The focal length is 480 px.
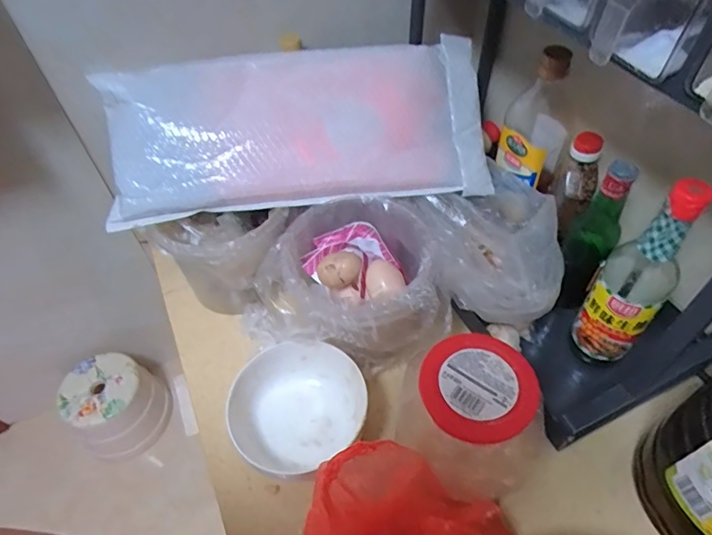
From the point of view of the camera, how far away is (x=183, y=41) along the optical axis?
2.218 feet

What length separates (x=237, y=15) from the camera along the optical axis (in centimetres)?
64.8

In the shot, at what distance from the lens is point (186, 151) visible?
0.550 meters

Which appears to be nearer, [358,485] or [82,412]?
[358,485]

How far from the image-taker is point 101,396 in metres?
1.221

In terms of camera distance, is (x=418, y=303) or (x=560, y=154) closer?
(x=418, y=303)

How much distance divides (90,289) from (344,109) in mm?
860

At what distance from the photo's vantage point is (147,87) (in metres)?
0.542

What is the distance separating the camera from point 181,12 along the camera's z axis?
1.877 feet

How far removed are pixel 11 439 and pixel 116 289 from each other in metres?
0.661

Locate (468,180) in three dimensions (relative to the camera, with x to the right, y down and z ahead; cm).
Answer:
(14.3, -11.1, 61.7)

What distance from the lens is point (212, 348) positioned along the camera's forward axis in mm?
663

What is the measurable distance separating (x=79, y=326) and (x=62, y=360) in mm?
153

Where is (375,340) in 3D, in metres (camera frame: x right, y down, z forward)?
(0.021, 0.079, 0.524)

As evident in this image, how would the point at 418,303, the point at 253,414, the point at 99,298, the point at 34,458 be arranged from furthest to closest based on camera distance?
the point at 34,458 > the point at 99,298 > the point at 253,414 > the point at 418,303

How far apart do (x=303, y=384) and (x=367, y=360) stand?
0.081 m

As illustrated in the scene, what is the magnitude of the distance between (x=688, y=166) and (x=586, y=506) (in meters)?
0.427

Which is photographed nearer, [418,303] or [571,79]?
[418,303]

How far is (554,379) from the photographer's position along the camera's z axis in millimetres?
617

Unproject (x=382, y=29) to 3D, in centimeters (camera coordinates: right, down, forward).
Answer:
(4.3, -38.8, 78.8)

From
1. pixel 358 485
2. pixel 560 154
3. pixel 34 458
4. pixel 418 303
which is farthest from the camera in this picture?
pixel 34 458

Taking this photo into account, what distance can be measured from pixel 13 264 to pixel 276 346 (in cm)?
80.0

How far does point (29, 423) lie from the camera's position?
1.396m
